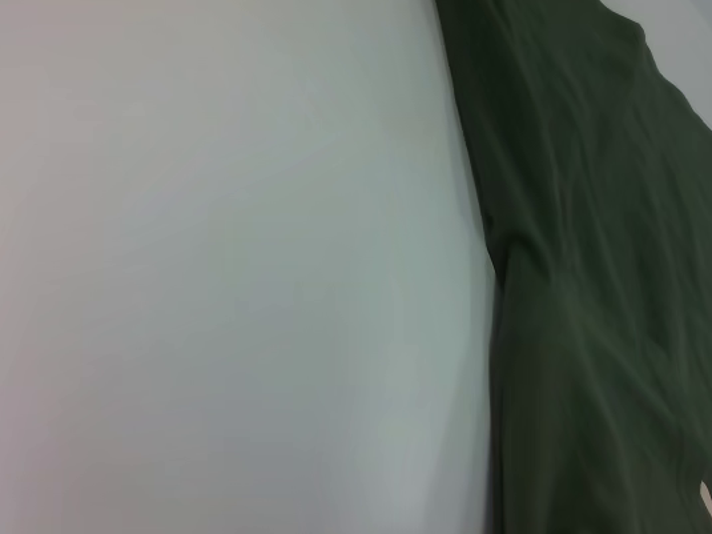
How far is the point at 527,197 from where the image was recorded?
1.233 feet

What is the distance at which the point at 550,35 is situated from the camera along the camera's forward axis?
552mm

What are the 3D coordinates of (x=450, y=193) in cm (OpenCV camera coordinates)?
(4.0, -3.1, 34.2)

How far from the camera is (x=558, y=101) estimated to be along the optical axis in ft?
1.610

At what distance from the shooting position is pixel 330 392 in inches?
9.18

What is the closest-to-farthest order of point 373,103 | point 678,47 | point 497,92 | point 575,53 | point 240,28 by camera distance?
point 240,28, point 373,103, point 497,92, point 575,53, point 678,47

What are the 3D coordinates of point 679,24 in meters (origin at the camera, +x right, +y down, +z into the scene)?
(0.402, -0.302, 1.020)

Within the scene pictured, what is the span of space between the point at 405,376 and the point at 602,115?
0.349m

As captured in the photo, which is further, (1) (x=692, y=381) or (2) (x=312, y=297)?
(1) (x=692, y=381)

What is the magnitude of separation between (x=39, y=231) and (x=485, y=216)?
8.29 inches

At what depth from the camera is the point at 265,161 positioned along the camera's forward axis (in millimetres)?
260

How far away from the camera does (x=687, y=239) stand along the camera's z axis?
1.823 ft

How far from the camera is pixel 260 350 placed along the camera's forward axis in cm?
22.0

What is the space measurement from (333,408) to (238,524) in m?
0.048

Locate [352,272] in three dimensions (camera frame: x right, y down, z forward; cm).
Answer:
(-0.1, 0.2, 26.5)

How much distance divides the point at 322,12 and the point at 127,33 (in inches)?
4.54

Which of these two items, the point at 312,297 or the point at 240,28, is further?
the point at 240,28

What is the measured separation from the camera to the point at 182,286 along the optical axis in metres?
0.210

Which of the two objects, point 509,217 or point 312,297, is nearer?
point 312,297

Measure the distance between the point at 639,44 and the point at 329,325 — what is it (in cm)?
55.4

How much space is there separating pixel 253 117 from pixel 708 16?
3.794 ft

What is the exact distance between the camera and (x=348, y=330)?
0.820 ft

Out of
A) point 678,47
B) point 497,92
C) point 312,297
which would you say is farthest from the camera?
point 678,47
